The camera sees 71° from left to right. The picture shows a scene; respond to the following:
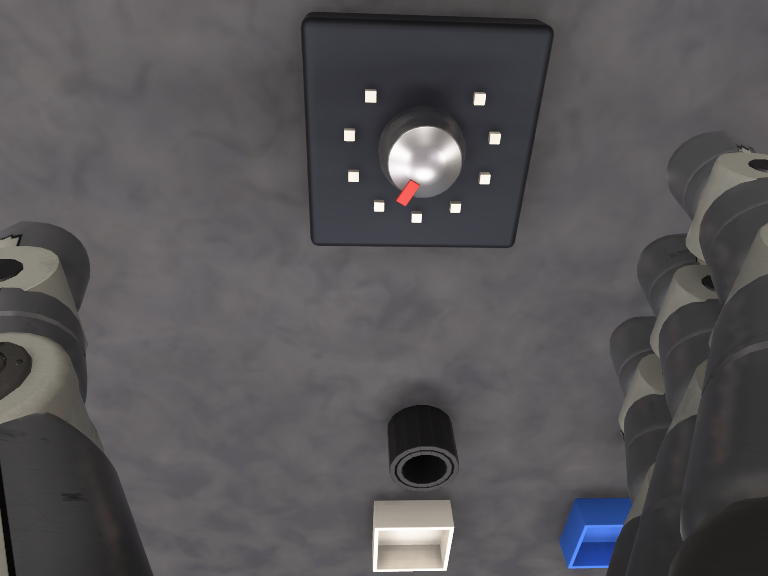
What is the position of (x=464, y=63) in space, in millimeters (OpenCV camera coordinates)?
(42, -116, 280)

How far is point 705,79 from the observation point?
31.8cm

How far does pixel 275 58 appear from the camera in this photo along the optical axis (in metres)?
0.303

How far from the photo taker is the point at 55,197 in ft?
1.130

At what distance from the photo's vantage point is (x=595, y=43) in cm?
30.5

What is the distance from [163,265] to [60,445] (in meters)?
0.311

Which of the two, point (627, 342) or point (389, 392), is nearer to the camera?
point (627, 342)

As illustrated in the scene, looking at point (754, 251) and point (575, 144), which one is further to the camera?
point (575, 144)

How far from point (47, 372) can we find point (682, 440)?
0.112m

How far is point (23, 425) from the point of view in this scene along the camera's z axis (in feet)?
0.277

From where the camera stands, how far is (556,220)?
1.200 ft

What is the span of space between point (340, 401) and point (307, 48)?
281 mm

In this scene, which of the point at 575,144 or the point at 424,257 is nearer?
the point at 575,144

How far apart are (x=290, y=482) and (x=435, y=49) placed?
0.401m

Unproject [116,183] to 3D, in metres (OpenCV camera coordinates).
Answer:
(-0.169, -0.066, 0.341)

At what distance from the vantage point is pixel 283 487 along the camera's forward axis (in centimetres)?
51.2

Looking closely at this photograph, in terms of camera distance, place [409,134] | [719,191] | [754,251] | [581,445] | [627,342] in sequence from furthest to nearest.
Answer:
1. [581,445]
2. [409,134]
3. [627,342]
4. [719,191]
5. [754,251]

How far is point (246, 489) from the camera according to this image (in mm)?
512

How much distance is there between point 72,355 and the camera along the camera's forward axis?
0.367 feet

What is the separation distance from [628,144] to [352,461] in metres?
0.346

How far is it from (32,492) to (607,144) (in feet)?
1.130

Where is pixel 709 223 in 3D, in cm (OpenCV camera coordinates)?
(6.8, -1.4, 11.3)

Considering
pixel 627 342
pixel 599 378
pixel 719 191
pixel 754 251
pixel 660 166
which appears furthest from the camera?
pixel 599 378
